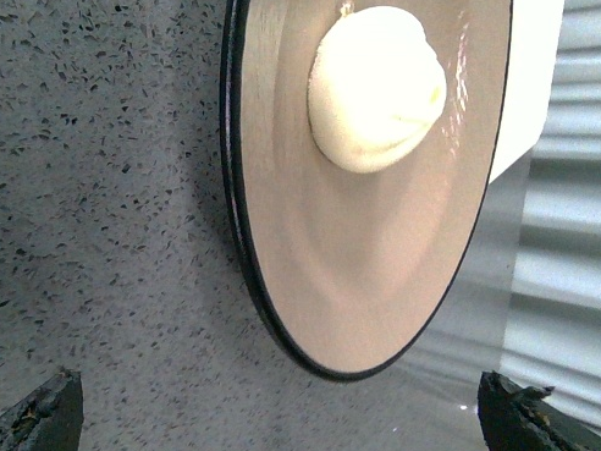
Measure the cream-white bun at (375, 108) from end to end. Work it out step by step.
True size ≈ 5.6 cm
Edge pixels: (370, 172), (384, 7)
Size in pixels = √((384 − 370)² + (172 − 7)²) = 166 px
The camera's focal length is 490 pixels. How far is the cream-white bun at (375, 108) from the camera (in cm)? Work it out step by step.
Distance from the camera = focal length × true size ÷ size in pixels = 490 × 5.6 ÷ 166 = 16.5 cm
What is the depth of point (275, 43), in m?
0.135
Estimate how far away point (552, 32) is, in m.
0.475
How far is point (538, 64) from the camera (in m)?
0.474
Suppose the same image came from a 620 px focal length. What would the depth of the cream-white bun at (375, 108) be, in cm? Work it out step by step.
Distance from the camera = focal length × true size ÷ size in pixels = 620 × 5.6 ÷ 166 = 20.9 cm
